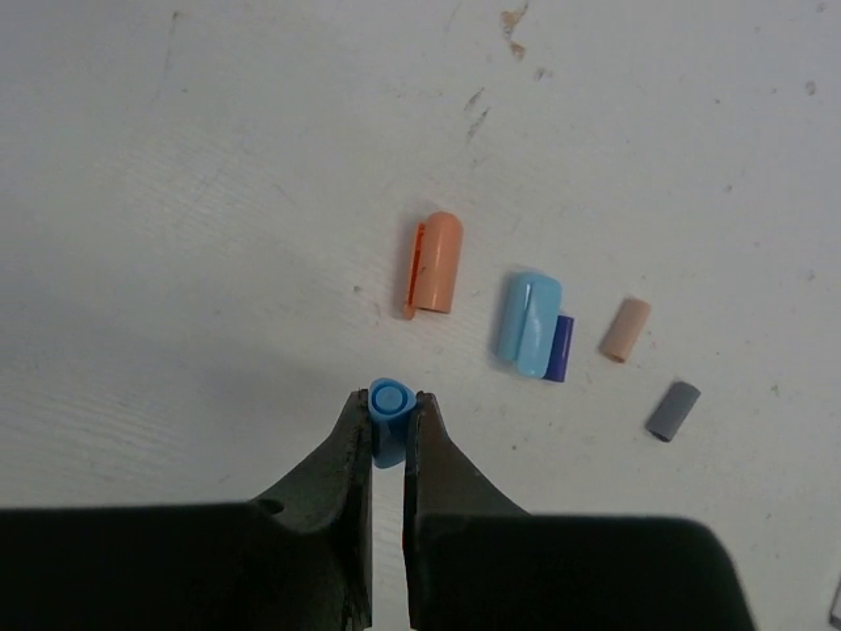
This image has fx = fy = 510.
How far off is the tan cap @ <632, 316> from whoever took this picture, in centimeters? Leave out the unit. 24.4
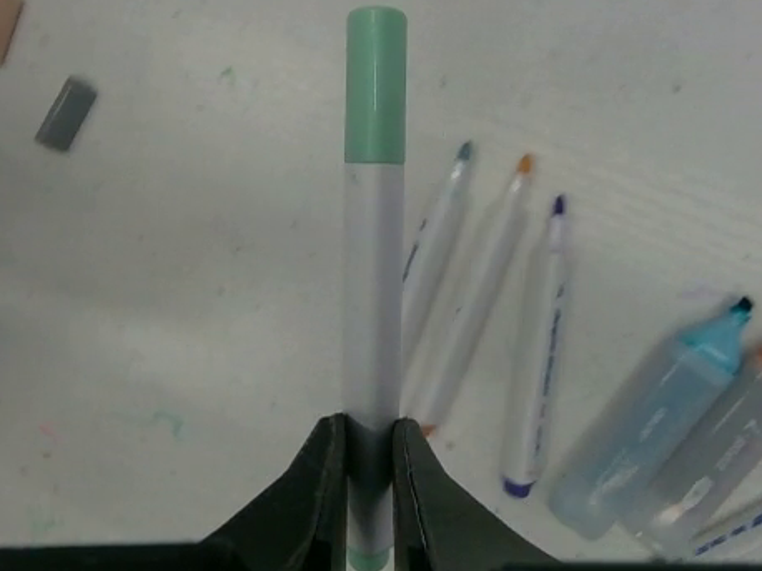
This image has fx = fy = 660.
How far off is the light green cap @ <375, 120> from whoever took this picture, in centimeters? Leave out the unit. 12.8
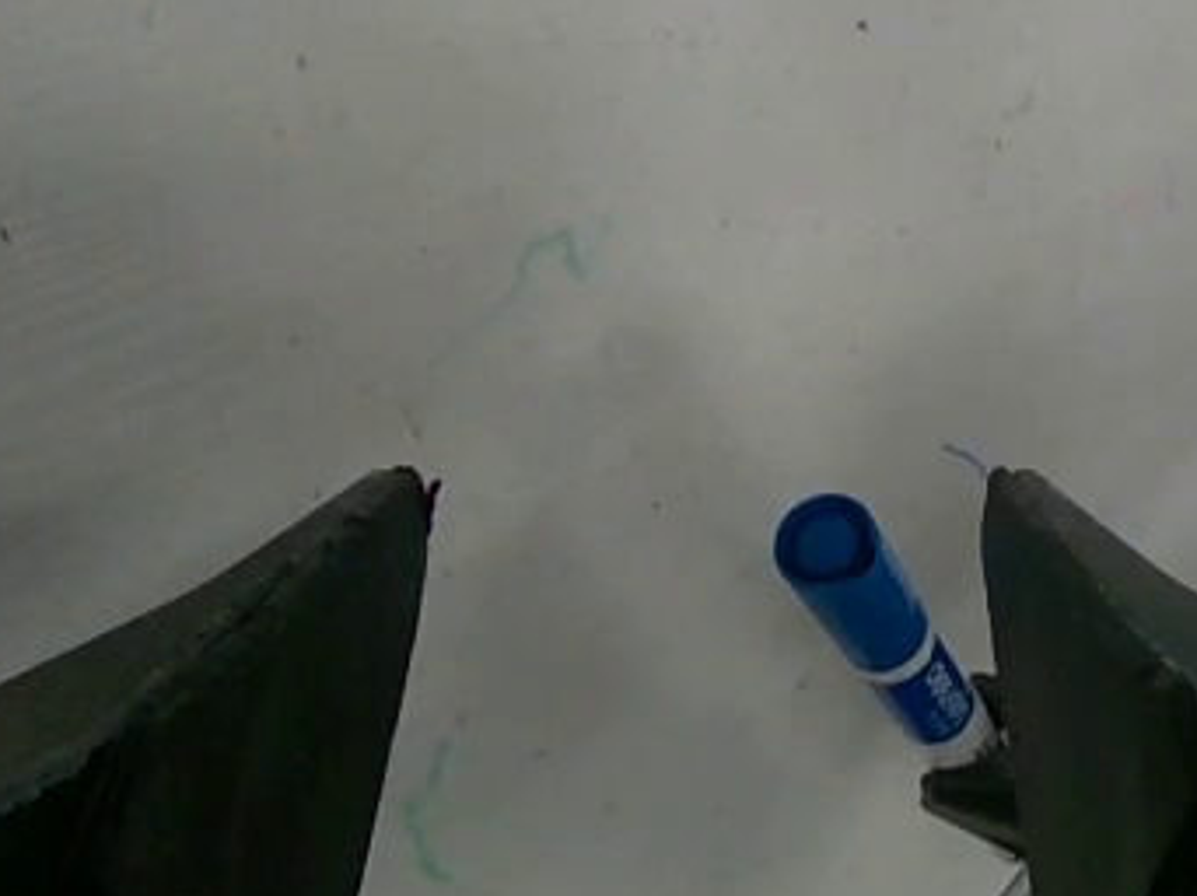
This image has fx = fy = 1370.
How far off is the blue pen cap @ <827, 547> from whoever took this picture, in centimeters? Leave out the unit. 19.1
